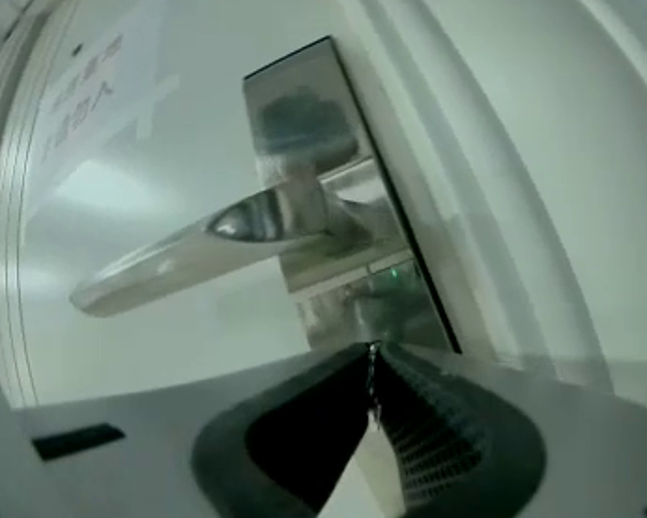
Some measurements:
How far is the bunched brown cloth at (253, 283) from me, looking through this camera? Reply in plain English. This image doesn't seem to have a bunched brown cloth in it.
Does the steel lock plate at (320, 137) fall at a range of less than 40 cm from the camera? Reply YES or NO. YES
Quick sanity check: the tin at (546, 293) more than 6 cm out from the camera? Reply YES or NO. This photo doesn't show any tin.
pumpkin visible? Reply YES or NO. NO
